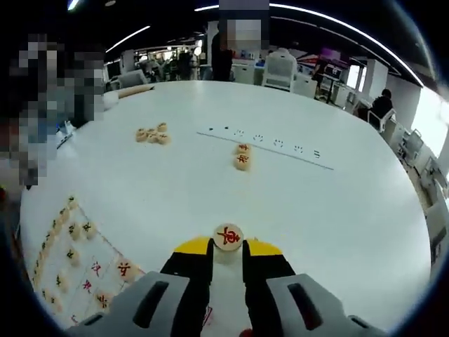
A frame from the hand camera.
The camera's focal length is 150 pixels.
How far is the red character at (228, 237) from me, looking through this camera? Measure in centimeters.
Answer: Approximately 11.3 centimeters.
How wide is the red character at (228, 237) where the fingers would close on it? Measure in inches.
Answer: Approximately 1.0 inches.
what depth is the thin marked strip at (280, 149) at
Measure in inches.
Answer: Approximately 10.7 inches.
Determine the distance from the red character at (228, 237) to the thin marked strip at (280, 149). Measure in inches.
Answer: Approximately 8.3 inches.
